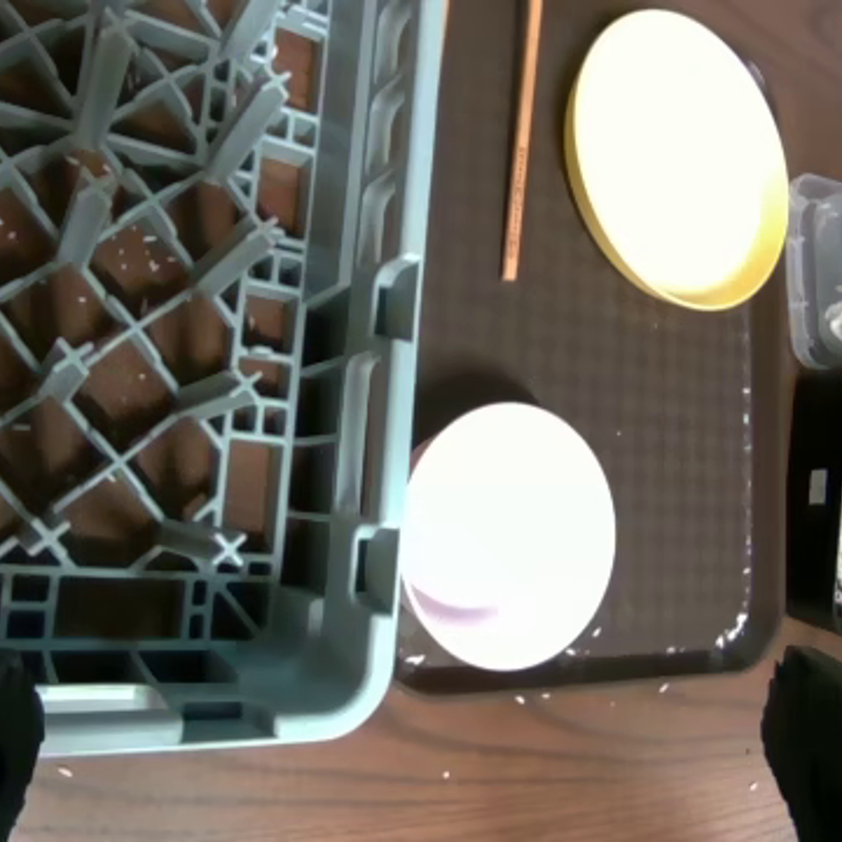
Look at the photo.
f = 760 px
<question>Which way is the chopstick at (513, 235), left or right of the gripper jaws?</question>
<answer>Confirmed: right.</answer>
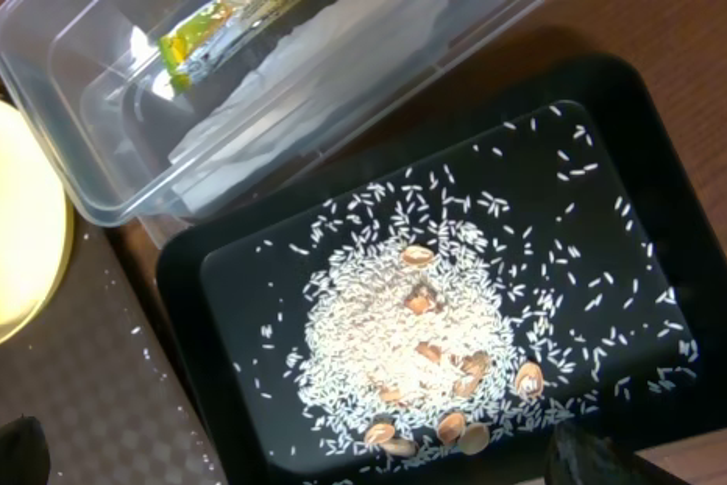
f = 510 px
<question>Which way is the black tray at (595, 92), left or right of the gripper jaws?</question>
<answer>Confirmed: right.</answer>
